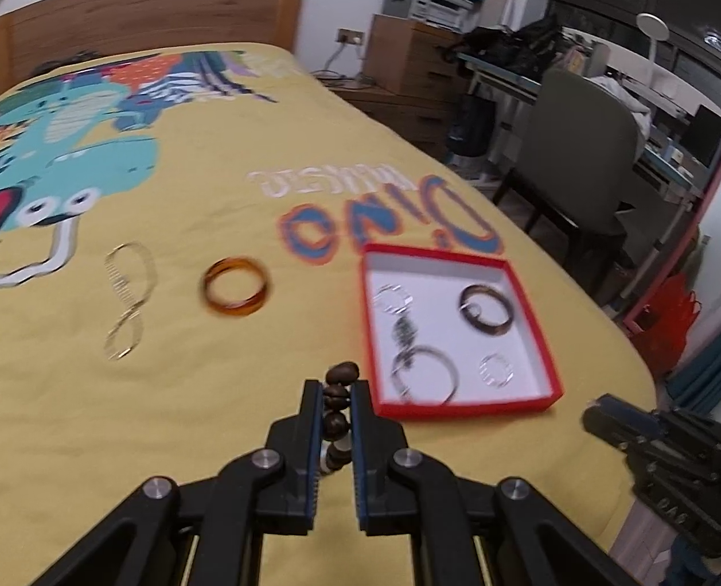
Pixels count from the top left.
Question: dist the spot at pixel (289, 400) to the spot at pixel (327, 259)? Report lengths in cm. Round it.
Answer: 19 cm

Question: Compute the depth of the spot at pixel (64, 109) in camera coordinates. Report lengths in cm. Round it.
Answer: 70 cm

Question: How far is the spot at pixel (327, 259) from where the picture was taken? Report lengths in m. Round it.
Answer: 0.43 m

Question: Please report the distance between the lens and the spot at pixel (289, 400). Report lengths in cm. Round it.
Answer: 29 cm

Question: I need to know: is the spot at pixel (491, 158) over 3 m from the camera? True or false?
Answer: false

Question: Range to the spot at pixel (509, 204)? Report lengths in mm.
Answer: 1874 mm

